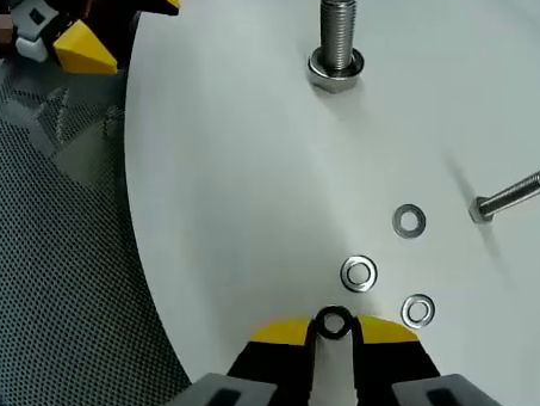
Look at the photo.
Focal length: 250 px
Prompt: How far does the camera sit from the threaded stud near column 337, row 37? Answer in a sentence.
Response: The camera's distance to the threaded stud near column 337, row 37 comes out to 0.113 meters.

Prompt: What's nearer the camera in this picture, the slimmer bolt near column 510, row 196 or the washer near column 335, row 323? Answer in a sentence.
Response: Of the slimmer bolt near column 510, row 196 and the washer near column 335, row 323, the camera is closer to the slimmer bolt.

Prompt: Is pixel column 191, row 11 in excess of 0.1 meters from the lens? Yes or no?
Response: Yes.

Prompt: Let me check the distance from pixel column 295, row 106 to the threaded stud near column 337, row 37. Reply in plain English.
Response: Straight-line distance, pixel column 295, row 106 to the threaded stud near column 337, row 37: 0.055 meters.

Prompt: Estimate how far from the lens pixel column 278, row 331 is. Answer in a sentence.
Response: By my estimate, pixel column 278, row 331 is 0.089 meters from the camera.

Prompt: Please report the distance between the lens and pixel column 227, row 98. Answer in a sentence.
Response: Relative to the camera, pixel column 227, row 98 sits at a depth of 0.173 meters.

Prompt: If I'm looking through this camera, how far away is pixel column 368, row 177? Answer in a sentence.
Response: Relative to the camera, pixel column 368, row 177 sits at a depth of 0.134 meters.

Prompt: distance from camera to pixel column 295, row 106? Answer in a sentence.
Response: Seen from the camera, pixel column 295, row 106 lies at a depth of 0.158 meters.

